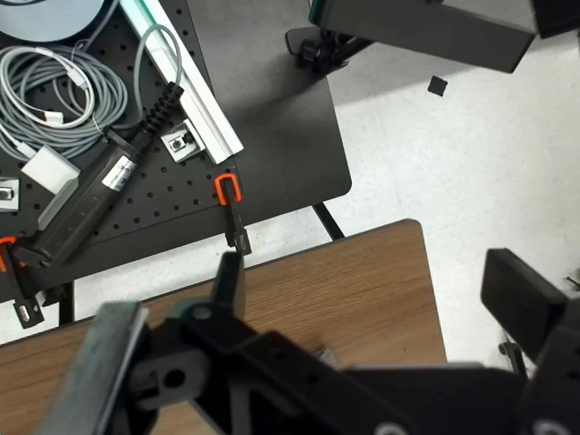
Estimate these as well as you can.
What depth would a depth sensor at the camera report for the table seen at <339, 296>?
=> ~65.7 cm
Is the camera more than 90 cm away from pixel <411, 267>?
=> no
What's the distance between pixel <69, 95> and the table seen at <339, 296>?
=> ~44.1 cm
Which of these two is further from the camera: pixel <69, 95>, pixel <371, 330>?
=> pixel <371, 330>
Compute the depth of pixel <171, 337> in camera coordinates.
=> ~11.1 cm
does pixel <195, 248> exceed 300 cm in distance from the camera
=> no
